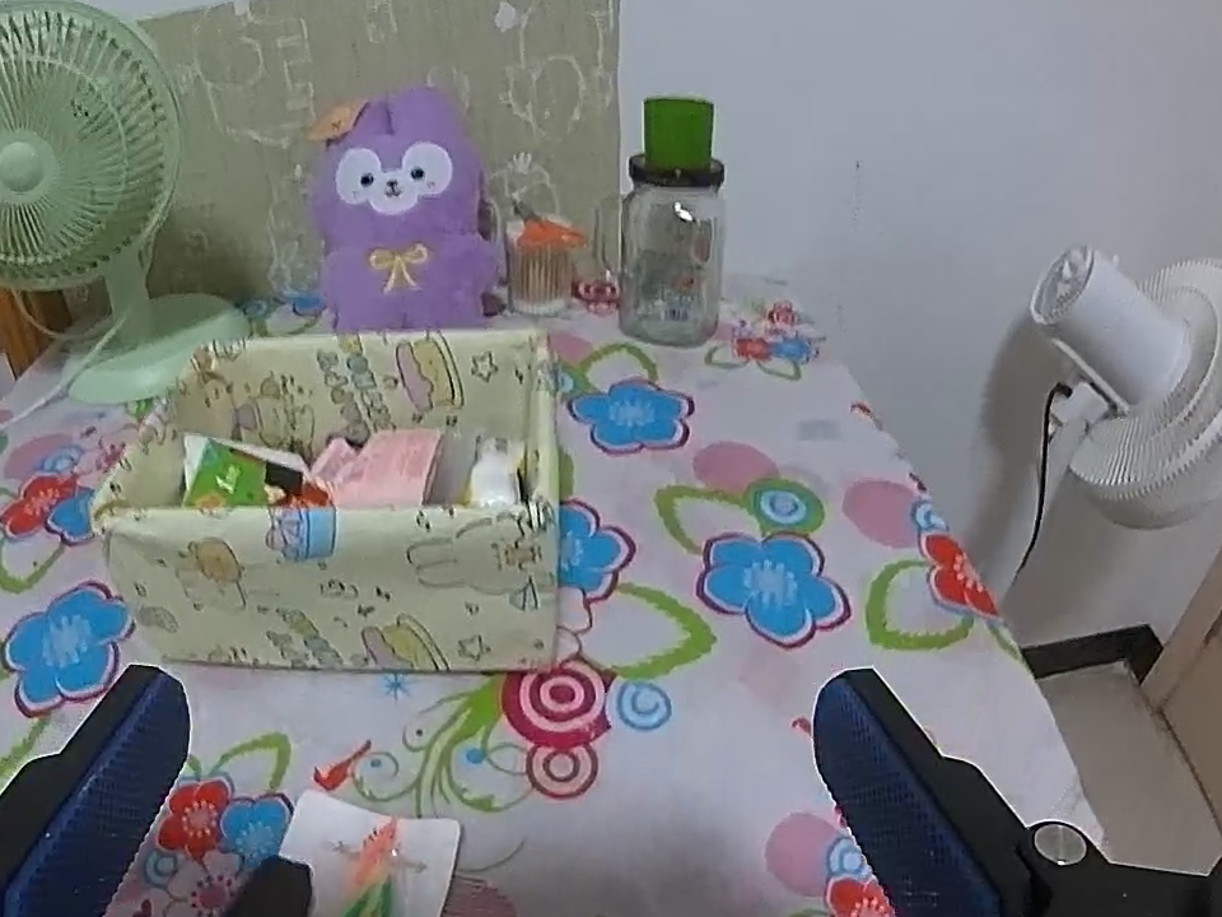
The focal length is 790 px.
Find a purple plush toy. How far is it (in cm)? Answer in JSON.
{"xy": [395, 200], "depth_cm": 57.8}
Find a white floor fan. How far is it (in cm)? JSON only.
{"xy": [1152, 349], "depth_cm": 53.2}
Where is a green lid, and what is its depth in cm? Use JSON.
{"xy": [679, 125], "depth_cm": 51.8}
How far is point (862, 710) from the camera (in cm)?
9.8
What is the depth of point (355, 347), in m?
0.421
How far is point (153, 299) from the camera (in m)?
0.699
